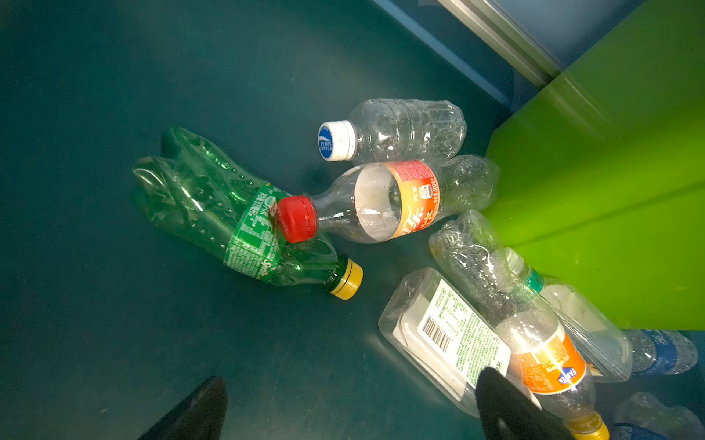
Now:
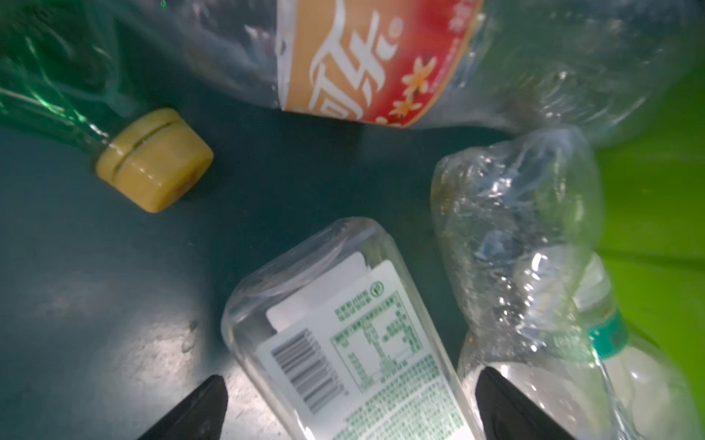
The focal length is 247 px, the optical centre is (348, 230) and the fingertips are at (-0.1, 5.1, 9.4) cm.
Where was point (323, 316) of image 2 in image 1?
[432, 308]
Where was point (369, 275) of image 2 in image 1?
[439, 287]
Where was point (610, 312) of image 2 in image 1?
[530, 270]
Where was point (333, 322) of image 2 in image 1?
[436, 309]
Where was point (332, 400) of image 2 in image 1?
[448, 345]
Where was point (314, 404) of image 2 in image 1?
[443, 348]
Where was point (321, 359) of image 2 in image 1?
[438, 327]
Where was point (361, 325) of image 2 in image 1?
[445, 307]
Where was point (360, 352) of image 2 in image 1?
[449, 319]
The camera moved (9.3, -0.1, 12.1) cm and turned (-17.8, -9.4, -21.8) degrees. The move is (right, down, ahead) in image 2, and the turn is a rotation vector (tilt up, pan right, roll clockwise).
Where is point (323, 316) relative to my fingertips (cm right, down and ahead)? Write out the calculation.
In image 1: (432, 308)
Lens distortion: small
Corrected for the turn = (432, 308) rotated by (17.8, 9.4, 21.8) degrees = (451, 265)
Parallax in x = 451 - 323 = 128 px
Pixels from centre = 451 - 348 = 103 px
Depth = (focal length * move right - pixels from centre * move ahead) / parallax = (247 * 9.3 - 103 * 12.1) / 128 = (2297.1 - 1246.3) / 128 = 1050.8 / 128 = 8.2 cm
Right of the camera: about -0.8 cm
Down from the camera: about 2.7 cm
From the fingertips = (right, down, depth) - fingertips = (-0.8, 2.7, 8.2) - (-0.1, 5.1, 9.4) = (-0.7, -2.4, -1.2) cm
Would the fingertips close on that exact spot? no
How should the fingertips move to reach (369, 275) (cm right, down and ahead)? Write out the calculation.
In image 1: (439, 287)
Lens distortion: small
Corrected for the turn = (439, 287) rotated by (17.8, 9.4, 21.8) degrees = (468, 250)
Parallax in x = 468 - 369 = 99 px
Pixels from centre = 468 - 348 = 120 px
Depth = (focal length * move right - pixels from centre * move ahead) / parallax = (247 * 9.3 - 120 * 12.1) / 99 = (2297.1 - 1452) / 99 = 845.1 / 99 = 8.5 cm
Right of the camera = (x - centre x) * depth / focal length = (369 - 348) * 8.5 / 247 = 0.7 cm
Down from the camera = (y - centre y) * depth / focal length = (275 - 230) * 8.5 / 247 = 1.5 cm
From the fingertips = (right, down, depth) - fingertips = (0.7, 1.5, 8.5) - (-0.1, 5.1, 9.4) = (0.8, -3.6, -0.9) cm
Would the fingertips close on that exact spot? no
